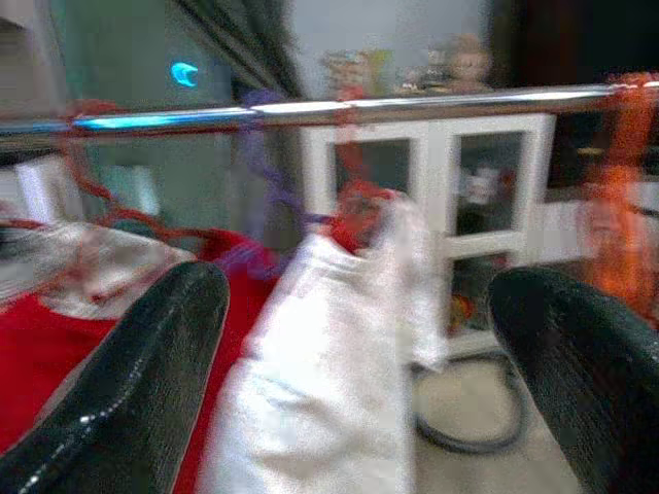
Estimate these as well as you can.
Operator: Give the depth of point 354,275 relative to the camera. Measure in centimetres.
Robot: 31.5 centimeters
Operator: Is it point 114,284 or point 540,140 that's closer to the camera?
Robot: point 114,284
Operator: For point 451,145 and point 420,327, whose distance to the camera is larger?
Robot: point 451,145
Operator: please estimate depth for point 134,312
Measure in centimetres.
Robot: 7.5 centimeters
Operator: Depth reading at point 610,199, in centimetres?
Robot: 35.6 centimeters
